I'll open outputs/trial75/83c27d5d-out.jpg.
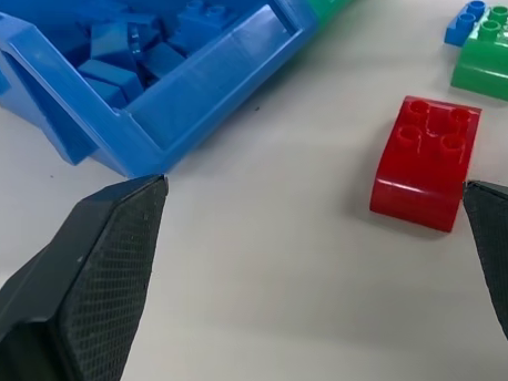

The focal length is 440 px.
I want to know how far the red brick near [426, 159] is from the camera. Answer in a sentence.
Relative to the camera, the red brick near [426, 159] sits at a depth of 16.2 centimetres.
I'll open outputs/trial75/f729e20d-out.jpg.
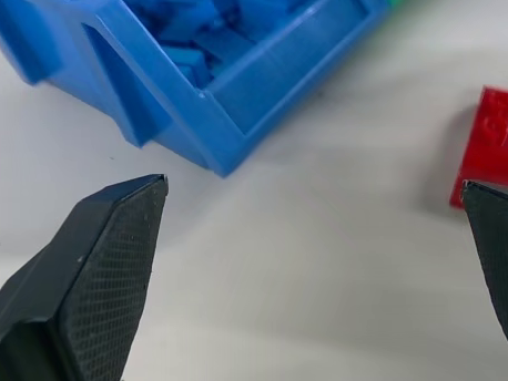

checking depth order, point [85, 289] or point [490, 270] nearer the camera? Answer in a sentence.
Of the two, point [85, 289] and point [490, 270], the one nearest the camera is point [85, 289].
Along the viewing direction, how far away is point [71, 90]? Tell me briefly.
Point [71, 90] sits 23.7 centimetres from the camera.
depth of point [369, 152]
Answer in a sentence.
Seen from the camera, point [369, 152] lies at a depth of 19.0 centimetres.
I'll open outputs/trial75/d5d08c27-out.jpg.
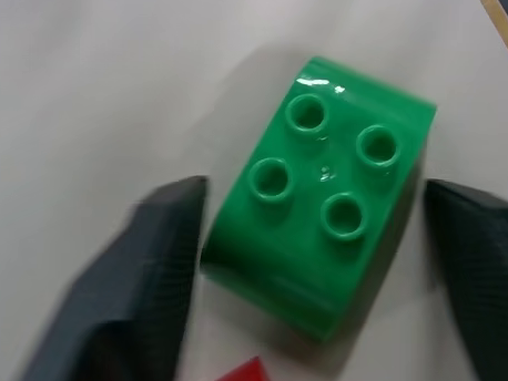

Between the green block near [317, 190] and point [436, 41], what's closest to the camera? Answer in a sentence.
In the comparison between the green block near [317, 190] and point [436, 41], the closer to the camera is the green block near [317, 190].
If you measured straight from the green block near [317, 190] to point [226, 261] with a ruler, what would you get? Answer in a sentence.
The distance from the green block near [317, 190] to point [226, 261] is 2.3 centimetres.
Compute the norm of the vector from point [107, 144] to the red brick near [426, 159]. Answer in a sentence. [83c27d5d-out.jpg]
distance from point [107, 144] to the red brick near [426, 159] is roughly 11.8 centimetres
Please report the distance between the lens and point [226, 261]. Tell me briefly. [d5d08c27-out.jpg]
From the lens, point [226, 261] is about 8.9 centimetres away.
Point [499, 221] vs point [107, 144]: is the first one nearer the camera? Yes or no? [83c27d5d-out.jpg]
yes
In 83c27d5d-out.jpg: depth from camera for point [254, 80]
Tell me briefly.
From the lens, point [254, 80] is about 19.3 centimetres away.
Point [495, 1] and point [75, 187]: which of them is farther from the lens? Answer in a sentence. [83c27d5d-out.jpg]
Of point [495, 1] and point [75, 187], the one with the larger depth is point [495, 1].
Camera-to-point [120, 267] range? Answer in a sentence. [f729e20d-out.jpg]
Seen from the camera, point [120, 267] lies at a depth of 7.6 centimetres.
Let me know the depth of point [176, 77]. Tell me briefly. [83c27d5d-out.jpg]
In camera coordinates, point [176, 77] has a depth of 17.3 centimetres.
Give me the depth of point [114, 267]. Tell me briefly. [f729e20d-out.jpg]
The distance between the lens and point [114, 267] is 7.4 centimetres.
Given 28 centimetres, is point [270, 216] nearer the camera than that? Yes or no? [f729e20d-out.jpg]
yes
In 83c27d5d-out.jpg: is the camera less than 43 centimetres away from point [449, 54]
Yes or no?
yes
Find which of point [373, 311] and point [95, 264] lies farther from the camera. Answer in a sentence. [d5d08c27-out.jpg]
Between point [373, 311] and point [95, 264], the greater distance from the camera belongs to point [373, 311].
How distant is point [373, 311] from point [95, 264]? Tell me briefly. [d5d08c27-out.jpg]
The distance from point [95, 264] to point [373, 311] is 5.8 centimetres.
